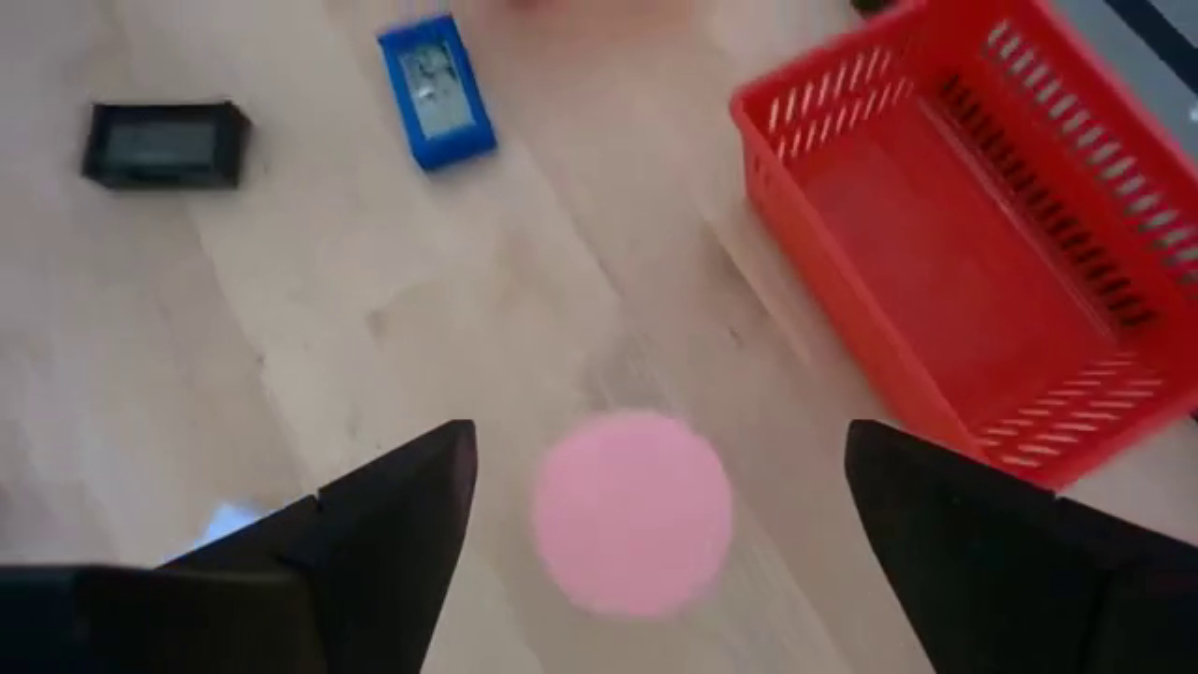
- What would you say the width of the small black cube at [160, 146] is?
(A) 6.9 centimetres (B) 28.8 centimetres (C) 3.3 centimetres (D) 14.0 centimetres
- (C)
- I'd like the distance from the camera to the small black cube at [160, 146].
(A) 24.5 centimetres (B) 14.6 centimetres
- (A)
